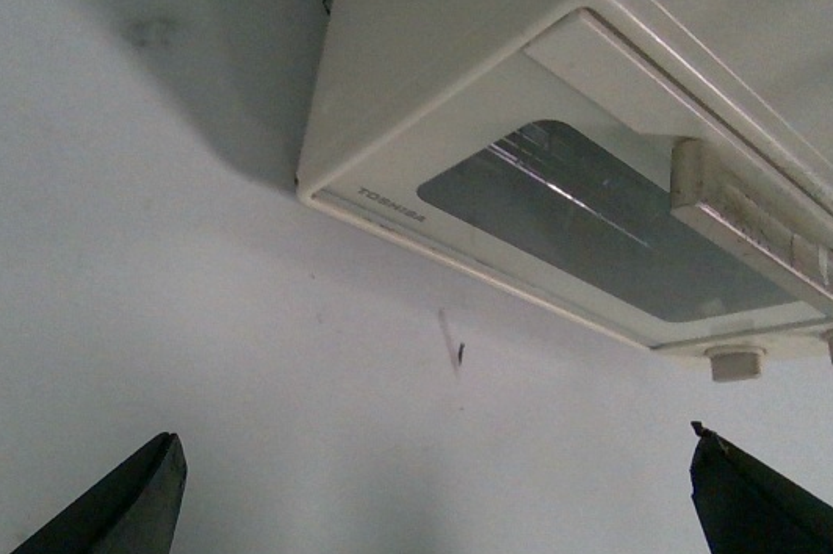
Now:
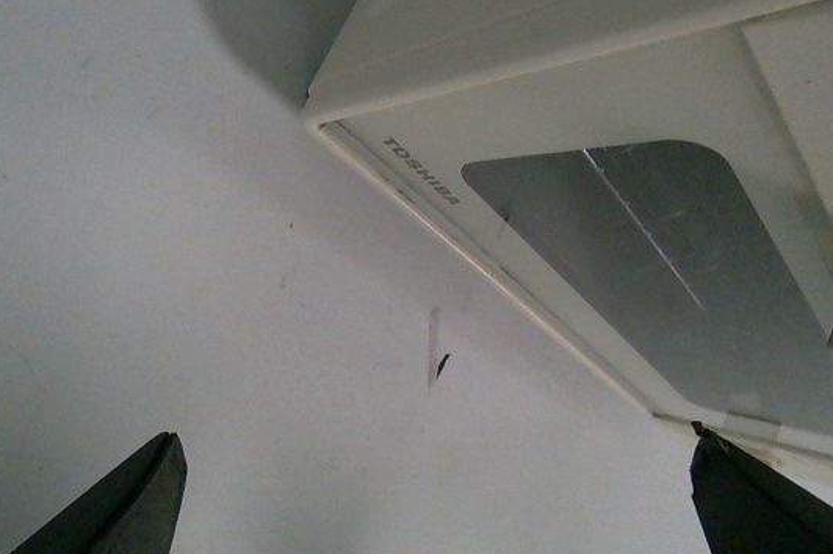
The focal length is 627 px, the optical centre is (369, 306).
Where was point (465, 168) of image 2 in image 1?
[418, 191]
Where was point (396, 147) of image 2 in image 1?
[368, 193]
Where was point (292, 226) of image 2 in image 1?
[313, 276]
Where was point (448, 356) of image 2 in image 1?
[463, 345]
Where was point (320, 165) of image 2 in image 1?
[320, 228]
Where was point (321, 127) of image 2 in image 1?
[313, 197]
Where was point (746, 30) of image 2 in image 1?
[526, 50]
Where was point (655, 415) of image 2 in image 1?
[653, 348]
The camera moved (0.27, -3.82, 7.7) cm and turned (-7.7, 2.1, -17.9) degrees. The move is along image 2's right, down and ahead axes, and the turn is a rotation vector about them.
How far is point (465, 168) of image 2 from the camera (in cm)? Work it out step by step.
In image 1: (418, 191)
Lens distortion: small
Without the rotation = (418, 191) rotated by (7.7, -2.1, 17.9) degrees = (444, 121)
Parallax in y = 121 - 168 = -47 px
Pixels from centre = 121 - 306 = -185 px
Depth = (focal length · move down - pixels from centre · move ahead) / parallax = (627 · (-3.82) - (-185) · 7.7) / (-47) = (-2395.14 - (-1424.5)) / (-47) = -970.64 / (-47) = 20.7 cm
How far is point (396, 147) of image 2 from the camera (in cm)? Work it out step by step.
In image 1: (368, 193)
Lens distortion: small
Without the rotation = (368, 193) rotated by (7.7, -2.1, 17.9) degrees = (394, 107)
Parallax in y = 107 - 147 = -40 px
Pixels from centre = 107 - 306 = -199 px
Depth = (focal length · move down - pixels from centre · move ahead) / parallax = (627 · (-3.82) - (-199) · 7.7) / (-40) = (-2395.14 - (-1532.3)) / (-40) = -862.84 / (-40) = 21.6 cm
